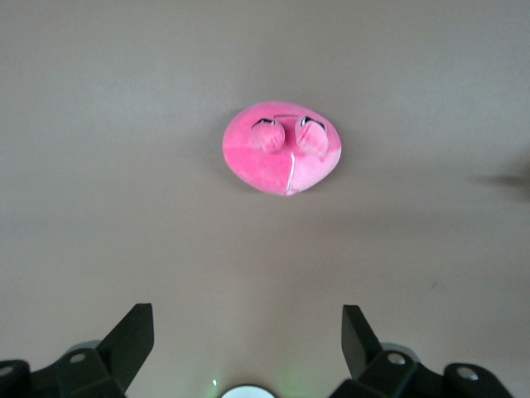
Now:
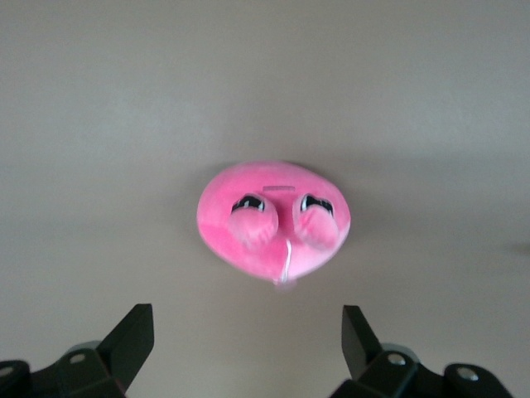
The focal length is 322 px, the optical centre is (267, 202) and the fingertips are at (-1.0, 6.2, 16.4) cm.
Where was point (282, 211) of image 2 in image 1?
[288, 131]
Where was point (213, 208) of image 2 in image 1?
[235, 135]
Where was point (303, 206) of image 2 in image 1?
[302, 122]
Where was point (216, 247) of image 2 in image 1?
[237, 167]
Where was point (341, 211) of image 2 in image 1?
[333, 135]
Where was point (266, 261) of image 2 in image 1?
[276, 173]
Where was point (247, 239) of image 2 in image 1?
[262, 144]
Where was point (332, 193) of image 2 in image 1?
[326, 122]
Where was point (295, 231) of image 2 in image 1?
[297, 143]
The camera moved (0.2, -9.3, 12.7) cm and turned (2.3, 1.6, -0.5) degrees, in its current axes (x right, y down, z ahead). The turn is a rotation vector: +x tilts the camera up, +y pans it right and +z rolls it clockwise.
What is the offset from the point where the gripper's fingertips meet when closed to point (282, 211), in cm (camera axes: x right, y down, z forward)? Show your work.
Same point in image 1: (288, 131)
Lens distortion: small
With the camera's turn undone = (288, 131) rotated by (-2.3, -1.6, 0.5) degrees = (279, 145)
Shift in y = 145 - 211 = -66 px
Pixels from centre = 145 - 202 = -57 px
Depth = (focal length * move down - pixels from centre * move ahead) / shift = (322 * (-9.3) - (-57) * 12.7) / (-66) = (-2994.6 - (-723.9)) / (-66) = -2270.7 / (-66) = 34.4 cm
Right of the camera = (x - centre x) * depth / focal length = (282 - 267) * 34.4 / 322 = 1.6 cm
Down from the camera = (y - centre y) * depth / focal length = (211 - 202) * 34.4 / 322 = 1.0 cm
From the fingertips = (right, down, depth) - fingertips = (1.6, 1.0, 34.4) - (-1.0, 6.2, 16.4) = (2.6, -5.2, 18.0) cm
Between the fingers? no
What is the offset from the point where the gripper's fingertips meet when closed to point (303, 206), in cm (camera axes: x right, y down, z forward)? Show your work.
Same point in image 1: (302, 122)
Lens distortion: small
With the camera's turn undone = (302, 122) rotated by (-2.3, -1.6, 0.5) degrees = (293, 136)
Shift in y = 136 - 206 = -70 px
Pixels from centre = 136 - 202 = -66 px
Depth = (focal length * move down - pixels from centre * move ahead) / shift = (322 * (-9.3) - (-66) * 12.7) / (-70) = (-2994.6 - (-838.2)) / (-70) = -2156.4 / (-70) = 30.8 cm
Right of the camera = (x - centre x) * depth / focal length = (303 - 267) * 30.8 / 322 = 3.4 cm
Down from the camera = (y - centre y) * depth / focal length = (206 - 202) * 30.8 / 322 = 0.4 cm
From the fingertips = (right, down, depth) - fingertips = (3.4, 0.4, 30.8) - (-1.0, 6.2, 16.4) = (4.4, -5.8, 14.4) cm
Between the fingers? no
